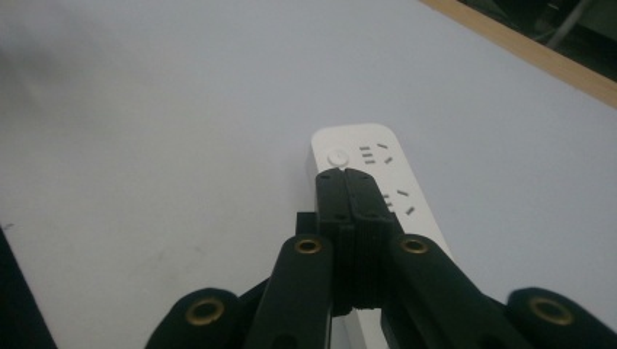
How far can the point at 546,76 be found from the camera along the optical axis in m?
0.356

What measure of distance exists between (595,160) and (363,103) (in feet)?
0.718

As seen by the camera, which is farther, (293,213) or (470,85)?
(470,85)

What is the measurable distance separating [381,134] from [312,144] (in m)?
0.055

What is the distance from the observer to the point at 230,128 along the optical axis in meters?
0.270

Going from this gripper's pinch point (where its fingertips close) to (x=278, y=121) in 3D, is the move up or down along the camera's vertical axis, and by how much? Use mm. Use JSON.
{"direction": "up", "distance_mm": 56}

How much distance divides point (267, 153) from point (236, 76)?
0.101 metres

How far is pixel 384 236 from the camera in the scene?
0.255 ft

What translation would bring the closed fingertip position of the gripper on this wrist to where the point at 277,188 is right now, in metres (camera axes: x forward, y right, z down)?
(0.129, -0.032, 0.002)

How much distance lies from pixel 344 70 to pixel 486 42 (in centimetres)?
19.7

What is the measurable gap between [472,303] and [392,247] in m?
0.020

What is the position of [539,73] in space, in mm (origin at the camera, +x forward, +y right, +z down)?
(357, 265, -117)

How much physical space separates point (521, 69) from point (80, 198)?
45.0cm

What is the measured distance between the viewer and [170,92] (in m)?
0.288

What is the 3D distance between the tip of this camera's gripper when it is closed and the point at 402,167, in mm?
124

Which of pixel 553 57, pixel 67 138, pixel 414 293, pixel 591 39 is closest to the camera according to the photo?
pixel 414 293

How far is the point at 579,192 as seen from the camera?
265mm

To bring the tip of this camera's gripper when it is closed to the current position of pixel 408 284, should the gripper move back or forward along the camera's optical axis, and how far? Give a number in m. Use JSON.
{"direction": "back", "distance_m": 0.050}

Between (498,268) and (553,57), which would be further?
(553,57)

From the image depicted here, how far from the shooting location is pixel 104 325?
17.8cm

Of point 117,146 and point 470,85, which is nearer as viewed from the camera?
point 117,146

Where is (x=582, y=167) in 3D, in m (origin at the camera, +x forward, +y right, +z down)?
(0.281, 0.247, -0.007)

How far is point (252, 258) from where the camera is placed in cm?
20.8

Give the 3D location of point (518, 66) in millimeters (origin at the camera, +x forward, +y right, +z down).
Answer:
(362, 245, -127)

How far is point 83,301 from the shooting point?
7.24 inches

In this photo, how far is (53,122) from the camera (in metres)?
0.255

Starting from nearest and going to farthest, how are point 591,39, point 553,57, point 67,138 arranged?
point 67,138 → point 553,57 → point 591,39
